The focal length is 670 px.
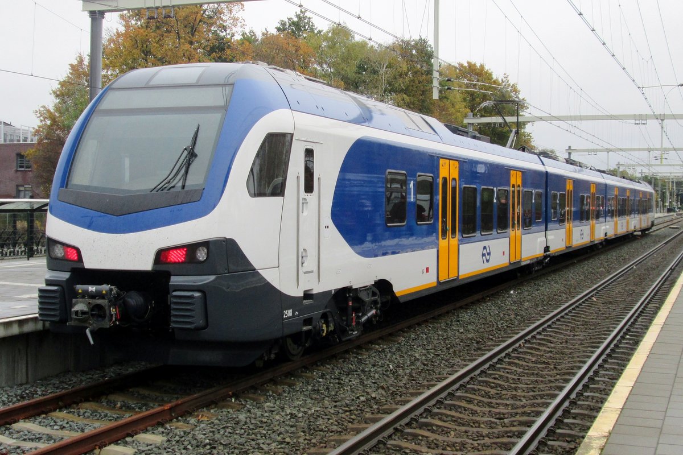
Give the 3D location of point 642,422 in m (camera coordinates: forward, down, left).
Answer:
(5.70, 1.65, -2.54)

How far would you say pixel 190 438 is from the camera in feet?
18.0

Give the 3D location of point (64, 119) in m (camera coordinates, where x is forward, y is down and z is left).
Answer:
(43.94, -7.07, 18.10)

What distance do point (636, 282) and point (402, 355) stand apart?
10771 millimetres

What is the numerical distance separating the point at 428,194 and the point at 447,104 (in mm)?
48780

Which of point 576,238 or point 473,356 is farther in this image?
point 576,238

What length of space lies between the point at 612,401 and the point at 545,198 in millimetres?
12312

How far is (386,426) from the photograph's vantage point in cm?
579

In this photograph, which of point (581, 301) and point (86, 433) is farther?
point (581, 301)

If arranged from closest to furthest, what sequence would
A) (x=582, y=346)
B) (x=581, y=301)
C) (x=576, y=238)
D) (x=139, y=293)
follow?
1. (x=139, y=293)
2. (x=582, y=346)
3. (x=581, y=301)
4. (x=576, y=238)

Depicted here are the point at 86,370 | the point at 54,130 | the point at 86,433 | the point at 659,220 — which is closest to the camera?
the point at 86,433

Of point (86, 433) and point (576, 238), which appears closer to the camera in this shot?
point (86, 433)

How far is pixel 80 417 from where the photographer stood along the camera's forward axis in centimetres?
599

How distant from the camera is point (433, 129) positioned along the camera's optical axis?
37.8 feet

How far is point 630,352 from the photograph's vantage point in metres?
9.31

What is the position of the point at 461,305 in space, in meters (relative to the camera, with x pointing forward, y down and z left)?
(12.84, 1.48, -2.28)

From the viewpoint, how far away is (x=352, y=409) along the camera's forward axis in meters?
6.49

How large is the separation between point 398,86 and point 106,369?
45800 millimetres

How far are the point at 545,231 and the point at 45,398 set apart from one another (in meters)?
14.4

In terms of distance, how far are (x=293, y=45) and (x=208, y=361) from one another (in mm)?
42112

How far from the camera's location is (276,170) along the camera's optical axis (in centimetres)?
676

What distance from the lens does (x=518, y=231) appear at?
15.5 meters

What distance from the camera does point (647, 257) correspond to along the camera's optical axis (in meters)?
25.2
